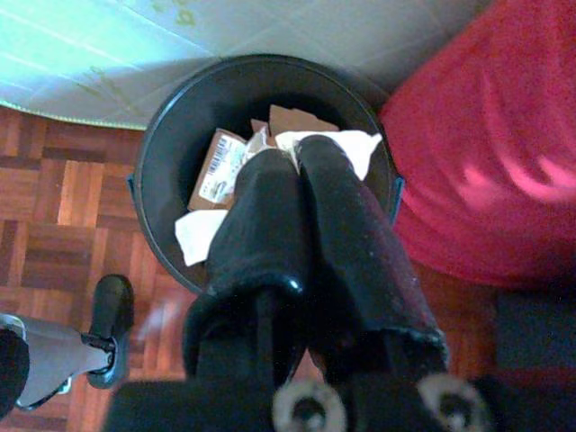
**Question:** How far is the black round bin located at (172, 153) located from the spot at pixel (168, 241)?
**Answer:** About 119mm

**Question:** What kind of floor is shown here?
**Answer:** It is a reddish-brown wooden parquet floor.

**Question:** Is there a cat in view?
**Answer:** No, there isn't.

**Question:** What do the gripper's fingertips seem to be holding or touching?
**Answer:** Apparently a piece of white paper or tissue.

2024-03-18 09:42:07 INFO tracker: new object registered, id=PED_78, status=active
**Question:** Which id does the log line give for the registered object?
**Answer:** PED_78

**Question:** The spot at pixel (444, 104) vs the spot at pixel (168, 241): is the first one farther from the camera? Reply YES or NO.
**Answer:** NO

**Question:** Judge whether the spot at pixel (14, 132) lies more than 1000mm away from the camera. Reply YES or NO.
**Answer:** NO

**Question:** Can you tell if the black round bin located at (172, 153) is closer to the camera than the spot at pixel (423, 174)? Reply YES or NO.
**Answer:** NO

